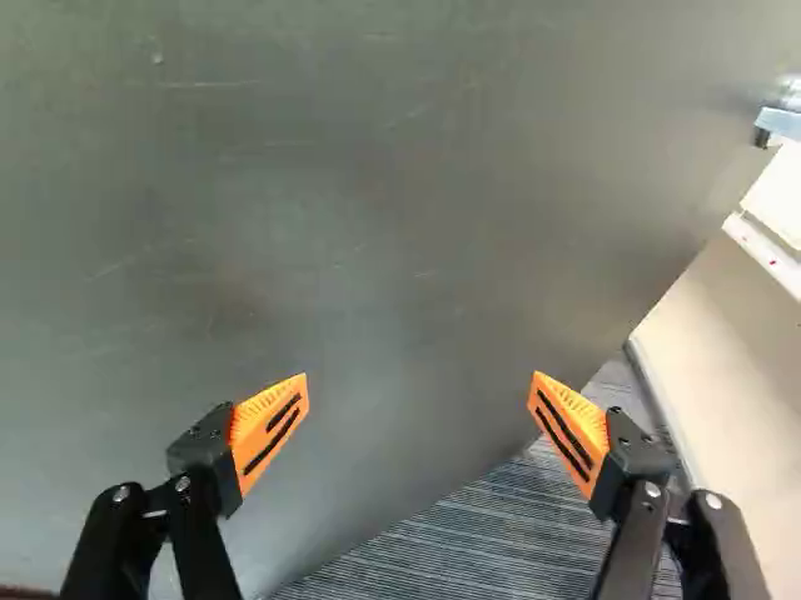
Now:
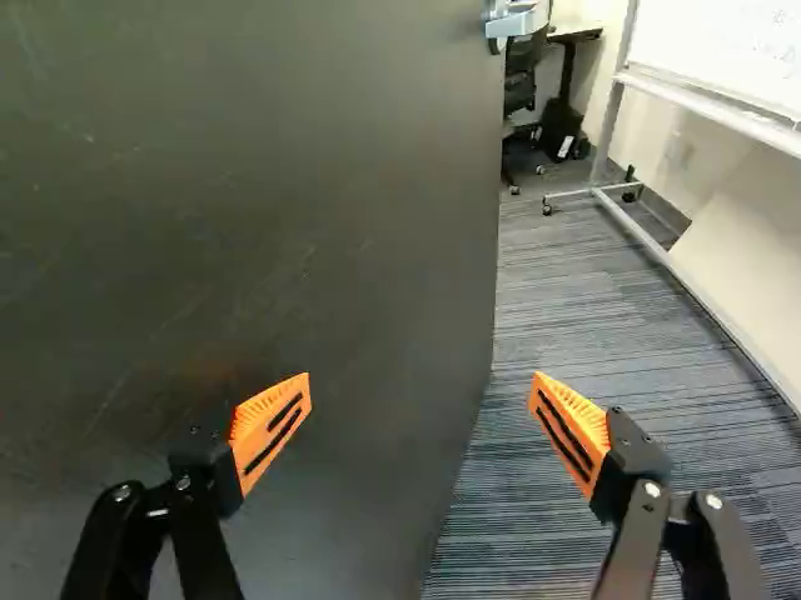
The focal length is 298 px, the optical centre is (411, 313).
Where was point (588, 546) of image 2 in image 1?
[470, 518]
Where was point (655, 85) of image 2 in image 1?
hidden
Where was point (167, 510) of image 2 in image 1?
on the gripper
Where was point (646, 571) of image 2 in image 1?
on the gripper
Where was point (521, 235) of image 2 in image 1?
hidden
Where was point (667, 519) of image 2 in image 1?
on the gripper
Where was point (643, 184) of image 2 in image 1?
hidden
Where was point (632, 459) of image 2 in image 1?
on the gripper
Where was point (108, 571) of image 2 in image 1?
on the gripper
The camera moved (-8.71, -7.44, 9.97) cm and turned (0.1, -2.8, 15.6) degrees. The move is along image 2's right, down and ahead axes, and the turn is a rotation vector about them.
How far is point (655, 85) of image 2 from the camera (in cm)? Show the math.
In image 1: hidden, so can't triangulate
Depth ≈ 111.1 cm
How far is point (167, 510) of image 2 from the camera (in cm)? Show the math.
In image 1: it moves with the camera, so can't triangulate
Depth ≈ 9.7 cm
